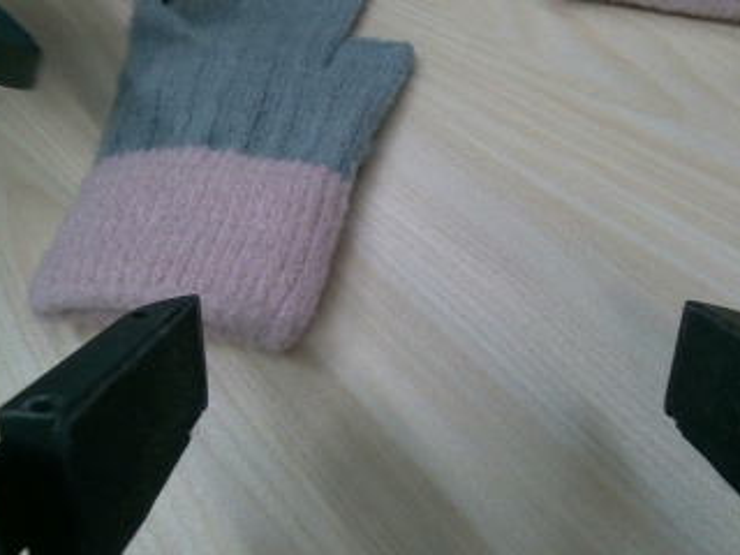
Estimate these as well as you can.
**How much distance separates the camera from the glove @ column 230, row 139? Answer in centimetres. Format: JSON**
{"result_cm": 15.3}

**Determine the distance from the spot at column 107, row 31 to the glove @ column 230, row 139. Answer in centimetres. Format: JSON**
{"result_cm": 10.6}

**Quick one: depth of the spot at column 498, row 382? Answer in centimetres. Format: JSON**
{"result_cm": 12.4}

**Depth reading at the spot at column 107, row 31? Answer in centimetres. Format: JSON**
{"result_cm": 21.0}

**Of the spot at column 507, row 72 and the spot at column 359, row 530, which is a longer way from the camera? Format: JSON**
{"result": "spot at column 507, row 72"}

